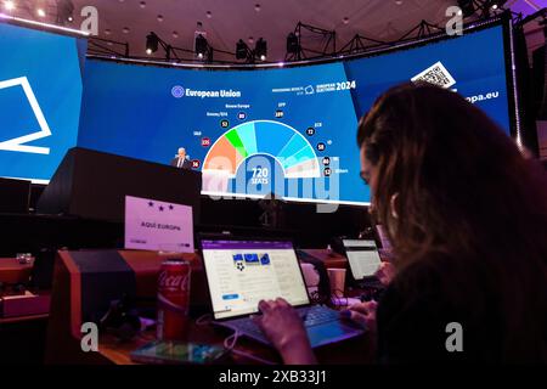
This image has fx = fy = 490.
Length of the laptop at (264, 282) (longest side)? [mm] Number only. Answer: 356
Tell me the width of the coca-cola can at (173, 300) in the real world. [mm] Number only. Answer: 52
Before I go further, how long is the coca-cola can at (173, 300)? [mm] Number only. Answer: 135
Which is the closer of the two, the laptop keyboard at (304, 313) or the coca-cola can at (173, 300)? Answer: coca-cola can
